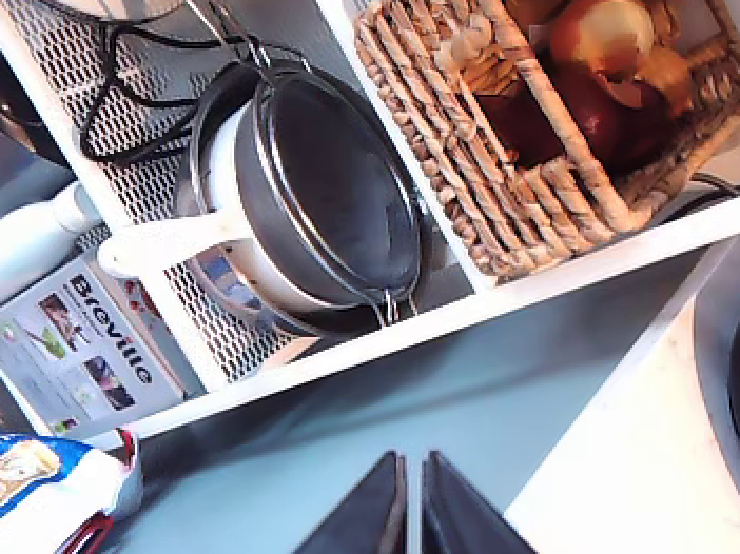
- Roughly how far is pixel (513, 367) from pixel (713, 317) in the actual scene?
- around 15.3 centimeters
- Please verify whether the lens is less than 90 centimeters from the tabletop at (637, 487).
- yes
- How far is the tabletop at (637, 487) from pixel (549, 262)?
- around 14.3 centimeters
